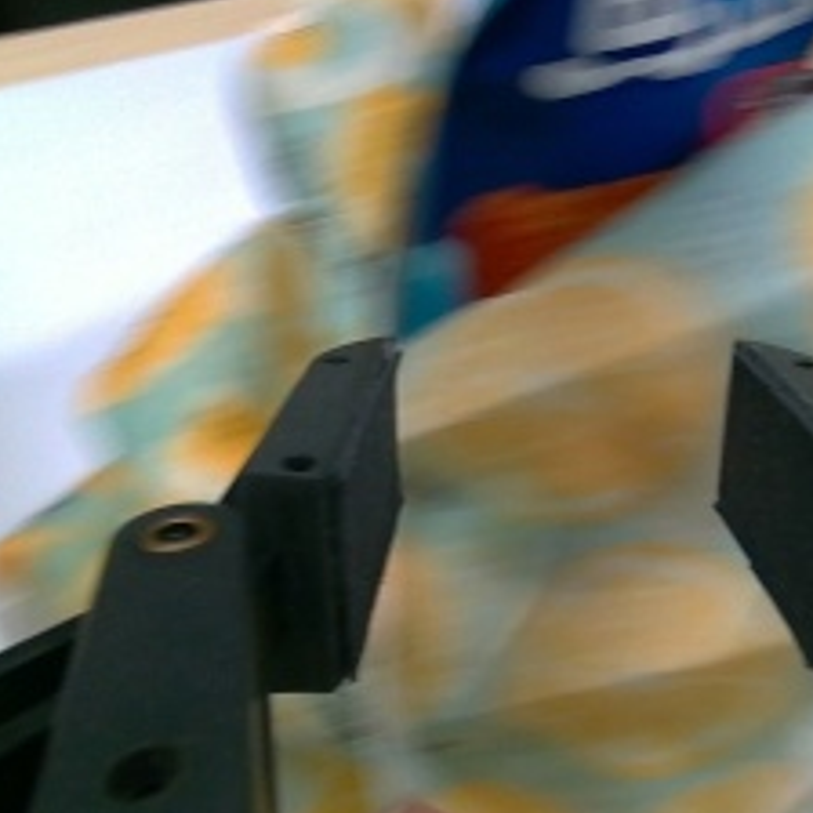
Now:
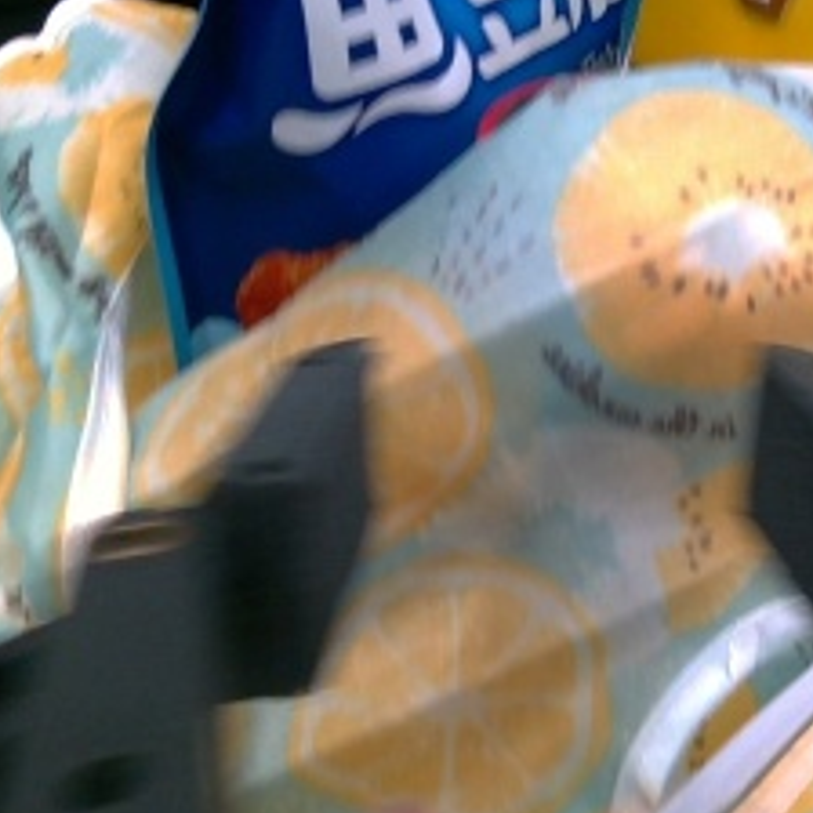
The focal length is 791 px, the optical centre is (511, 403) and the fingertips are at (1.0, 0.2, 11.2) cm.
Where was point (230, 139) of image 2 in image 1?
[481, 80]
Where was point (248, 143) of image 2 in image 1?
[496, 85]
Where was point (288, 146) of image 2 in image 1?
[532, 93]
